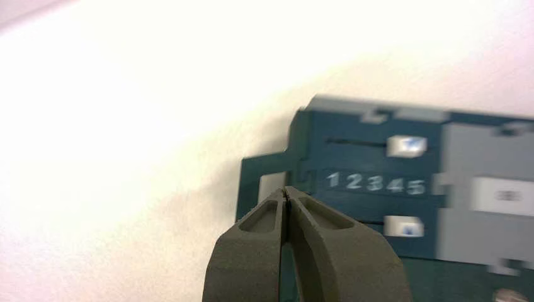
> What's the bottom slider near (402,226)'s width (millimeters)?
15
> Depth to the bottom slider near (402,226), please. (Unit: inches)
8
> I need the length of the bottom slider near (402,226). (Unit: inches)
1
